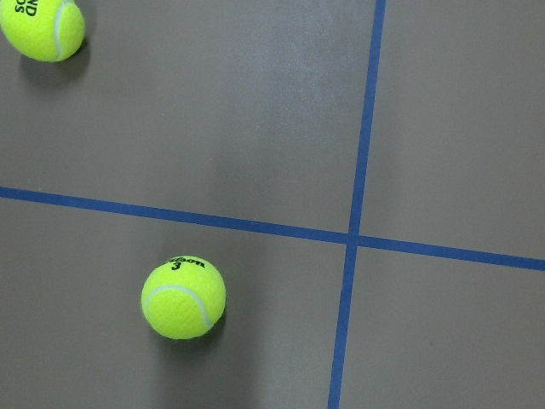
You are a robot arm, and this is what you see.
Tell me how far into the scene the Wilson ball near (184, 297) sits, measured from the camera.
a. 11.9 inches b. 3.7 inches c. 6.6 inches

a

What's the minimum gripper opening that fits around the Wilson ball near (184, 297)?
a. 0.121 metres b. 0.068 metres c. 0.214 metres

b

